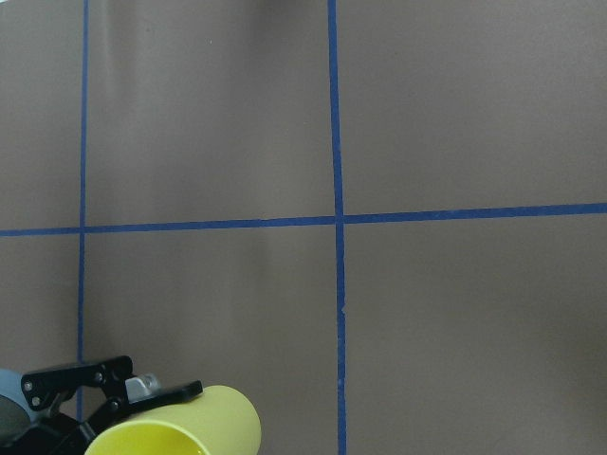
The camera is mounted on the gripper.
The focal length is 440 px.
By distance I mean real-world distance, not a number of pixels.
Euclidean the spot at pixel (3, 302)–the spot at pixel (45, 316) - 10 cm.
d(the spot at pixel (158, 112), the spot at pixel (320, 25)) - 25 cm.
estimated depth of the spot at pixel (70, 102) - 67 cm.
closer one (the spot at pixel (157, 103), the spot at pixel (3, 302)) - The spot at pixel (157, 103).
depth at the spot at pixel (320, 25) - 53 cm.
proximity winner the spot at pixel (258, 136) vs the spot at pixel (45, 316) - The spot at pixel (258, 136).
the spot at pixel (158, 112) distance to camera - 61 cm.
